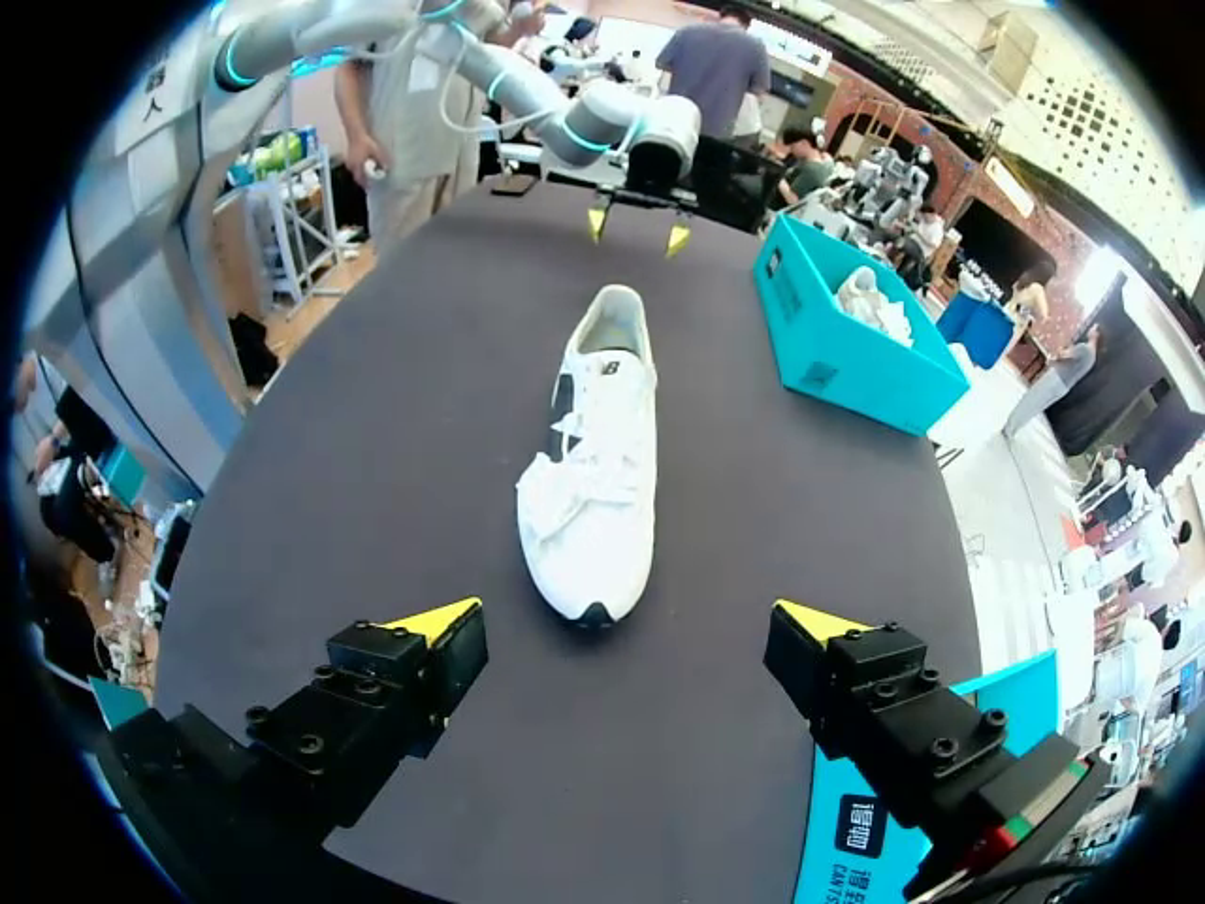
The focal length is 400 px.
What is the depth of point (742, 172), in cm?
133.4
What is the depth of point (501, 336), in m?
0.443
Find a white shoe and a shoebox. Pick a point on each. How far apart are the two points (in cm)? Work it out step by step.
White shoe: at (588, 488), depth: about 27.2 cm
Shoebox: at (835, 358), depth: about 45.5 cm
Difference across the image: about 33.4 cm
Depth difference = 45.5 - 27.2 = 18.3 cm
Distance = sqrt(difference across the image^2 + depth difference^2) = sqrt(33.4^2 + 18.3^2) = 38.1 cm
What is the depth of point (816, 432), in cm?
47.8
